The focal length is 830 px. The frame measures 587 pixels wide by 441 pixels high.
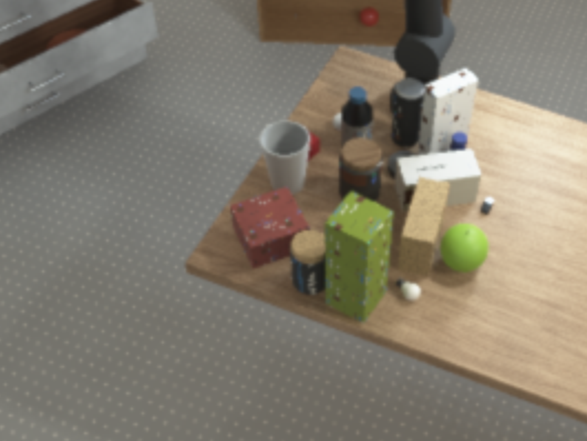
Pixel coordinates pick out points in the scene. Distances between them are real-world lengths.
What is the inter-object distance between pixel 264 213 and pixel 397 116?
12.20 inches

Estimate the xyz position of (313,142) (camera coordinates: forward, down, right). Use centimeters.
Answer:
(151.0, -13.9, 3.6)

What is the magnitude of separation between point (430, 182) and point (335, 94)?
361 mm

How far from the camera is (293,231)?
4.454ft

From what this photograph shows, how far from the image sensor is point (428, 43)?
1.428m

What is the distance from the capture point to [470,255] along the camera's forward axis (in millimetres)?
1314

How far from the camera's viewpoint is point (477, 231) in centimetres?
133.0

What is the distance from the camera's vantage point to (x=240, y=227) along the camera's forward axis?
1368mm

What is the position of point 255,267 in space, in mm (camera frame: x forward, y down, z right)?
(1385, 75, -60)

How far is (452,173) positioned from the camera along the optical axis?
4.605 ft

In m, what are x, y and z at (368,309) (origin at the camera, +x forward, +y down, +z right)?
(1.300, 0.138, 0.117)

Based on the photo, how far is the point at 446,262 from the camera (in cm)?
134.6

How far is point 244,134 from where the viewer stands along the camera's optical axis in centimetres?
260.0

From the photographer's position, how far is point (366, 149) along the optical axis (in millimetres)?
1399
